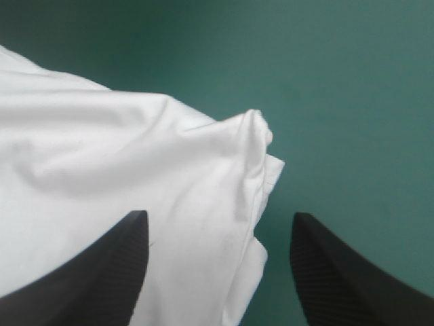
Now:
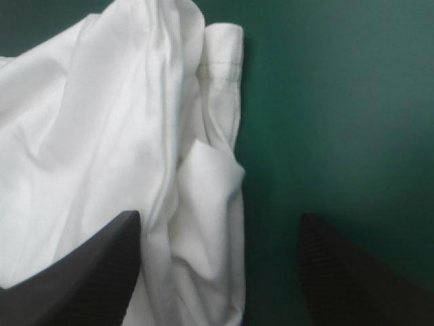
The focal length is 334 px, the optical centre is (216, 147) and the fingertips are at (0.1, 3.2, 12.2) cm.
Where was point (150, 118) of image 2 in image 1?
[240, 222]
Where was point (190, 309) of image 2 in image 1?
out of view
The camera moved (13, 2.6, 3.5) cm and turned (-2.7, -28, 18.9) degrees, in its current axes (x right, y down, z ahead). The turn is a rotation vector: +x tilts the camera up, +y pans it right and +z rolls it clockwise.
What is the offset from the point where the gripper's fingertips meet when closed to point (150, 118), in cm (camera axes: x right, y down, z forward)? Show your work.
Match in image 1: (240, 222)
Lens distortion: small
Without the rotation = (240, 222) rotated by (2.7, 28, -18.9) degrees = (448, 174)
Shift in x = 448 - 150 = 298 px
Pixels from centre = 448 - 216 = 232 px
Depth = (focal length * move right - pixels from centre * move ahead) / shift = (334 * 13 - 232 * 3.5) / 298 = (4342 - 812) / 298 = 3530 / 298 = 11.8 cm
Right of the camera = (x - centre x) * depth / focal length = (150 - 216) * 11.8 / 334 = -2.3 cm
Down from the camera = (y - centre y) * depth / focal length = (118 - 147) * 11.8 / 334 = -1.0 cm
Offset = (right, down, depth) - fingertips = (-2.3, -1.0, 11.8) - (0.1, 3.2, 12.2) = (-2.4, -4.2, -0.4) cm
Between the fingers? no
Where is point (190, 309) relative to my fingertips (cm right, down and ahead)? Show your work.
Match in image 1: out of view, so can't triangulate
Depth: about 12.6 cm
Right of the camera = (x - centre x) * depth / focal length = (190 - 216) * 12.6 / 334 = -1.0 cm
Down from the camera = (y - centre y) * depth / focal length = (309 - 147) * 12.6 / 334 = 6.1 cm
Offset = (right, down, depth) - fingertips = (-1.0, 6.1, 12.6) - (0.1, 3.2, 12.2) = (-1.1, 2.9, 0.4) cm
Between the fingers? no
